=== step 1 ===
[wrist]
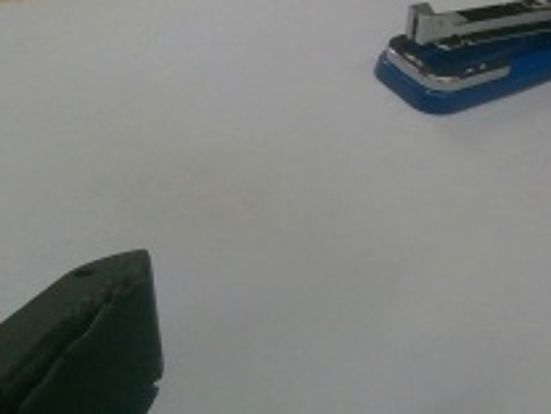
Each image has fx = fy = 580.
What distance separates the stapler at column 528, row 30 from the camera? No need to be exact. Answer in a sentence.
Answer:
The estimated depth of the stapler at column 528, row 30 from the camera is 289 mm.
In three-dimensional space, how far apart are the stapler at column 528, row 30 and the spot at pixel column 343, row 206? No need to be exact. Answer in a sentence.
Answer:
The 3D distance between the stapler at column 528, row 30 and the spot at pixel column 343, row 206 comes to 153 mm.
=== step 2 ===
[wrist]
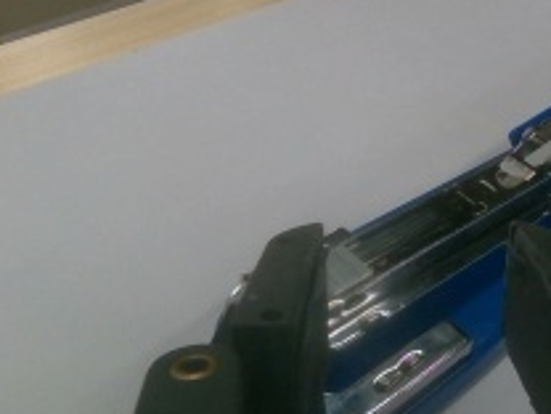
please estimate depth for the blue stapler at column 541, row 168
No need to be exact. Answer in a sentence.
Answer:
The blue stapler at column 541, row 168 sits 156 mm from the camera.
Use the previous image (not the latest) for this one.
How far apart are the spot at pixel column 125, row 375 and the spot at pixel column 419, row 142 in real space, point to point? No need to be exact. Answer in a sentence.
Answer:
The 3D distance between the spot at pixel column 125, row 375 and the spot at pixel column 419, row 142 comes to 202 mm.
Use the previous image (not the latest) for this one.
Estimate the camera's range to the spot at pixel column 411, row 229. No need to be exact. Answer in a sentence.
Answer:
The range from the camera to the spot at pixel column 411, row 229 is 214 mm.
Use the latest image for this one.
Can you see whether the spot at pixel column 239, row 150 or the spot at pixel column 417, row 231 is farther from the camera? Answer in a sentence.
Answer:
Between the spot at pixel column 239, row 150 and the spot at pixel column 417, row 231, the more distant from the lens is the spot at pixel column 239, row 150.
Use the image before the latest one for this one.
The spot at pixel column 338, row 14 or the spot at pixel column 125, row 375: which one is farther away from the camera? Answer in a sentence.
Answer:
Depth comparison of the spot at pixel column 338, row 14 and the spot at pixel column 125, row 375: the farther is the spot at pixel column 338, row 14.
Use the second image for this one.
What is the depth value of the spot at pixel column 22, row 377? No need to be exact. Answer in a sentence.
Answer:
The depth at the spot at pixel column 22, row 377 is 162 mm.
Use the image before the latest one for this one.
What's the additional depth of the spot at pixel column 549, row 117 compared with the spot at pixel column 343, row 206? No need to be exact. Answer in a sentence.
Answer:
The spot at pixel column 549, row 117 is farther from the camera than the spot at pixel column 343, row 206 by 41 mm.
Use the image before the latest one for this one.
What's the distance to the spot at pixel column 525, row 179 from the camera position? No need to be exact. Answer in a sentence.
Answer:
The distance between the camera and the spot at pixel column 525, row 179 comes out to 233 mm.
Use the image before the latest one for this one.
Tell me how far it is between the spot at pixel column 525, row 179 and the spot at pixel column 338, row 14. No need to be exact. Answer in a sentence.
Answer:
The spot at pixel column 525, row 179 and the spot at pixel column 338, row 14 are 180 mm apart.
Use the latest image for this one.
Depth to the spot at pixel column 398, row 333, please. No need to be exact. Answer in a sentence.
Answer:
The depth at the spot at pixel column 398, row 333 is 135 mm.
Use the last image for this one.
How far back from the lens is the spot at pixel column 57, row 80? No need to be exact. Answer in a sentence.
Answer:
Seen from the camera, the spot at pixel column 57, row 80 lies at a depth of 279 mm.
